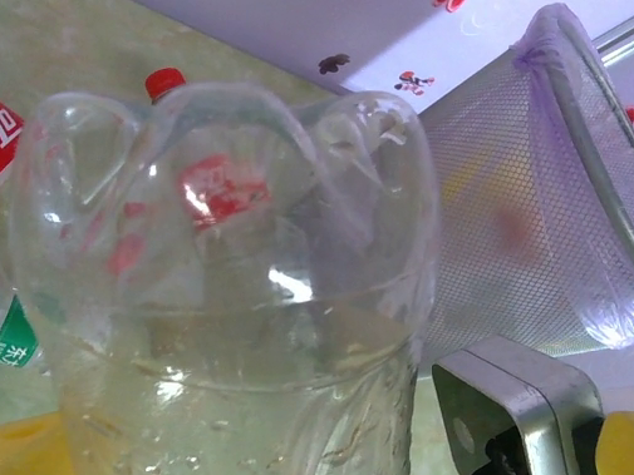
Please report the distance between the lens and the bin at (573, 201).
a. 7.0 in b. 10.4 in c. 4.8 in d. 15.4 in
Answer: b. 10.4 in
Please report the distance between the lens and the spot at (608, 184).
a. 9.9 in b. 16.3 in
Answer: a. 9.9 in
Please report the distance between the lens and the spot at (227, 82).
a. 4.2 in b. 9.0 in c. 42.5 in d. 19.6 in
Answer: d. 19.6 in
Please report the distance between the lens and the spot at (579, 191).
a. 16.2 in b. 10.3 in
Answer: b. 10.3 in
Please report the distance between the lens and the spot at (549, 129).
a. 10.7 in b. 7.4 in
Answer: a. 10.7 in
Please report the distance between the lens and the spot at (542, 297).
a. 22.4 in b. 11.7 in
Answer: b. 11.7 in
